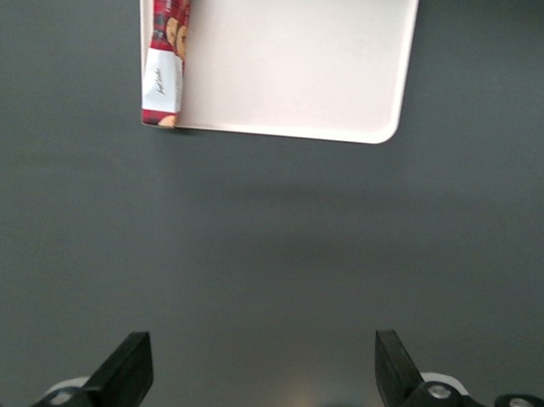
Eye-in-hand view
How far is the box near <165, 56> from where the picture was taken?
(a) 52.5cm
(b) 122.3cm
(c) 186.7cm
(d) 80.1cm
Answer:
a
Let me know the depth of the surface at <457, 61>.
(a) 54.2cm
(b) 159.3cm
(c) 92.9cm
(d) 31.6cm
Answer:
a
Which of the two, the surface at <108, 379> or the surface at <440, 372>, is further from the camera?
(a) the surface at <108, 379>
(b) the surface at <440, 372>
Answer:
b
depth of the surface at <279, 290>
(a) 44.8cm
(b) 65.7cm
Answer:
b
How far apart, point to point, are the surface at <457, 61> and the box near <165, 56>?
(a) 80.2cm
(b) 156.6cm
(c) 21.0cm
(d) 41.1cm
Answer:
d
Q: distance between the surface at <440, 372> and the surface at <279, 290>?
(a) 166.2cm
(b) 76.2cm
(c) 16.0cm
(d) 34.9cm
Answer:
d
